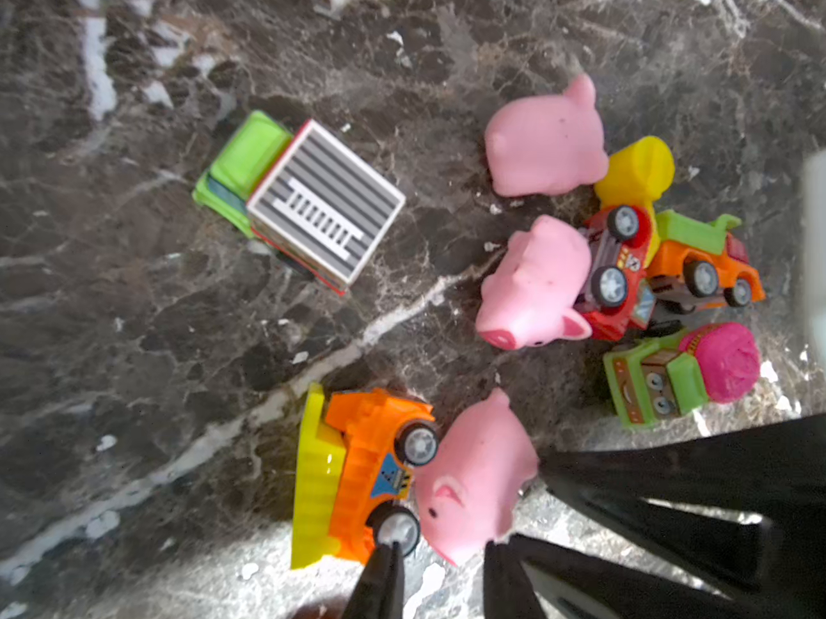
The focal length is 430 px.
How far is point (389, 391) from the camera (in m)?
0.145
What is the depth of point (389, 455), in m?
0.118
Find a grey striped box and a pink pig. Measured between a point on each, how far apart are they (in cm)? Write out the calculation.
Grey striped box: at (307, 198), depth ≈ 10.2 cm
Pink pig: at (473, 479), depth ≈ 13.0 cm
Gap in the image plane ≈ 8.3 cm
Depth gap = 13.0 − 10.2 = 2.8 cm
Straight-line distance = √(gap in the image plane² + depth gap²) = √(8.3² + 2.8²) = 8.8 cm
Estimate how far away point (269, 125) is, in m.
0.107
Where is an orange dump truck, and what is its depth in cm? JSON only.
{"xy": [352, 470], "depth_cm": 11.5}
